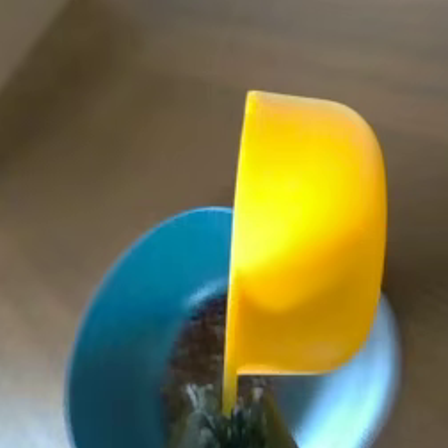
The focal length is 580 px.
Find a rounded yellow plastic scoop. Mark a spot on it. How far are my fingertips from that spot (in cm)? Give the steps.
Where the fingertips would meet: pixel (239, 417), depth ≈ 9.5 cm
Rounded yellow plastic scoop: pixel (310, 198), depth ≈ 10.7 cm
Forward = object depth - fingertip depth = 10.7 - 9.5 = 1.2 cm
Right of the fingertips ≈ 1.3 cm
Down from the fingertips ≈ -3.6 cm
Distance = √(forward² + right² + down²) = √(1.2² + 1.3² + (-3.6)²) = 4.0 cm
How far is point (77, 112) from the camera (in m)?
0.764
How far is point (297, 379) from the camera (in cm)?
33.4
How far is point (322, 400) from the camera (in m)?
0.323
